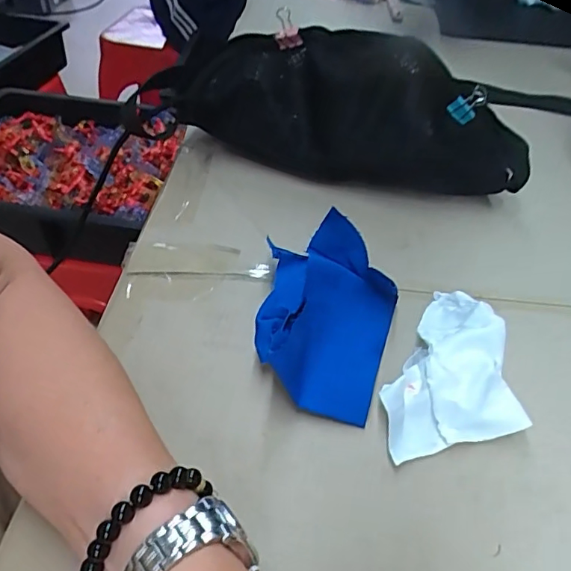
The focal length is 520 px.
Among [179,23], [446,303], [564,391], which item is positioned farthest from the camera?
[179,23]

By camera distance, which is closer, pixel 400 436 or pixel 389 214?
pixel 400 436

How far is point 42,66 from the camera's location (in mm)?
1103

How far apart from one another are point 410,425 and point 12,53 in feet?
3.692

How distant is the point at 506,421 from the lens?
267 mm

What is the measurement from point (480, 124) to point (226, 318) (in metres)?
0.260

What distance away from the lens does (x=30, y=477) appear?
231 mm

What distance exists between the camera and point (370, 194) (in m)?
0.435

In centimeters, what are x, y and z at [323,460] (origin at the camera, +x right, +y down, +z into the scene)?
(1.9, 8.7, 26.1)

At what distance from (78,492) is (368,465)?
0.440 feet

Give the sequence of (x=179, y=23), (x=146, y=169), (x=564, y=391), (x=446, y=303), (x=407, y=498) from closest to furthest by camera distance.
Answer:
(x=407, y=498), (x=564, y=391), (x=446, y=303), (x=146, y=169), (x=179, y=23)

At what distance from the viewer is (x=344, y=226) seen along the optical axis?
1.085 ft

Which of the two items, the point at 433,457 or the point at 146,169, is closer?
the point at 433,457

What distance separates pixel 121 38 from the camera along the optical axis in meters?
1.256

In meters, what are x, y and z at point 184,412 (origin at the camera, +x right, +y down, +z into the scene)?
(-0.054, 0.068, 0.282)

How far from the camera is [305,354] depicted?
28.3 cm

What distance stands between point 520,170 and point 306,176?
17.0 cm

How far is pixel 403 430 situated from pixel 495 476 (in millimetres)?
49

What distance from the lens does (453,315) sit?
33.1 centimetres

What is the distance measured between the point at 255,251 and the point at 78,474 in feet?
0.638

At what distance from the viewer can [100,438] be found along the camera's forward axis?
21.3cm

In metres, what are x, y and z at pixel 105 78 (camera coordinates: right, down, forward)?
(-0.455, -0.523, 1.325)

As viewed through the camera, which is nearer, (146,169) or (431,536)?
(431,536)
